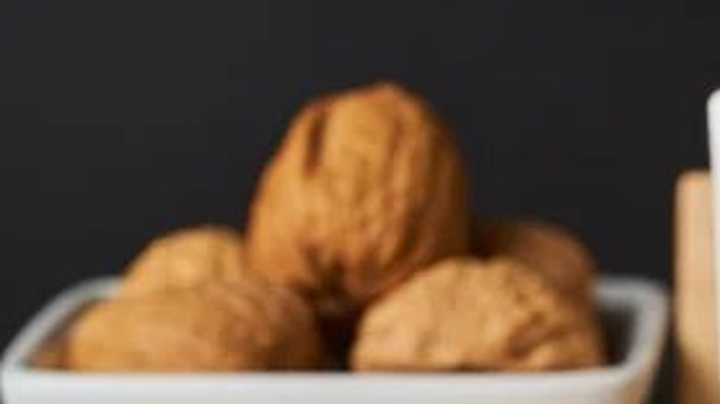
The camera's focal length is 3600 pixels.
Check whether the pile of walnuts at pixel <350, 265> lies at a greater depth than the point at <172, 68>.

no

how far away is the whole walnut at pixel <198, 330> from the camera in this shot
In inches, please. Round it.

25 in

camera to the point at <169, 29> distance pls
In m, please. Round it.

0.79 m

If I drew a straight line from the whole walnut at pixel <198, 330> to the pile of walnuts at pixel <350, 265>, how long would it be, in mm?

34 mm

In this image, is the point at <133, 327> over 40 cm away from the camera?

yes

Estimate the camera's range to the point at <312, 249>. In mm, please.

654 mm

